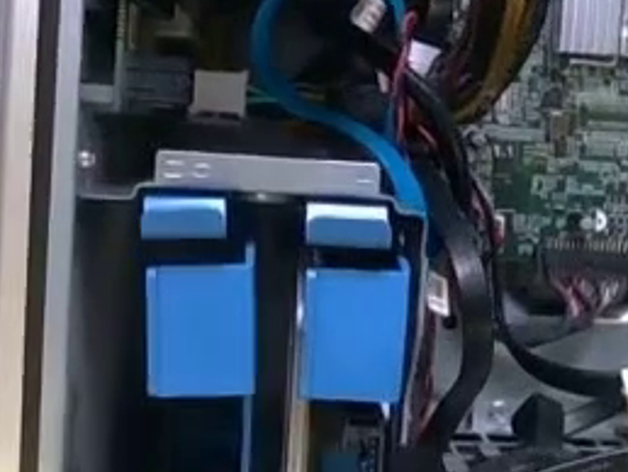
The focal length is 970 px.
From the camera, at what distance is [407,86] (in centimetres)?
24.3

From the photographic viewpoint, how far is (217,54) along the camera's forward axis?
0.25 meters

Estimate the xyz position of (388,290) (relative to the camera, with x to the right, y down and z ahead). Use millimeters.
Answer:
(15, 11, 190)

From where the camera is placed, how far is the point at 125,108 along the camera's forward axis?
199 mm

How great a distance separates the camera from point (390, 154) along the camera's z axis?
0.23 m

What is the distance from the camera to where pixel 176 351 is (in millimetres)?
189

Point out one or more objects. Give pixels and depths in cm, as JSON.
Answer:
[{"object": "seated disk", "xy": [351, 332], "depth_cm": 19.0}]

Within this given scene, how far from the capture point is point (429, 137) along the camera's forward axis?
25.1 cm

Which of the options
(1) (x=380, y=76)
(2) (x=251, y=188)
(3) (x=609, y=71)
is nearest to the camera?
(2) (x=251, y=188)

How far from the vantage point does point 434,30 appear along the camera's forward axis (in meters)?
0.29

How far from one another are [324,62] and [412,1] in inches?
2.32

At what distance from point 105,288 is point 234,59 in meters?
0.07

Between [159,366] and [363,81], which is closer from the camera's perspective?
[159,366]

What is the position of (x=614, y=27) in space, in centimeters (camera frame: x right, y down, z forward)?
(9.9, -6.9, 31.5)

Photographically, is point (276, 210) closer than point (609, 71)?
Yes

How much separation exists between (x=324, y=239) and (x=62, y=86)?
0.185ft

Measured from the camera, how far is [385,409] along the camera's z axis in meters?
0.20

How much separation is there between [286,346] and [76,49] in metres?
0.07
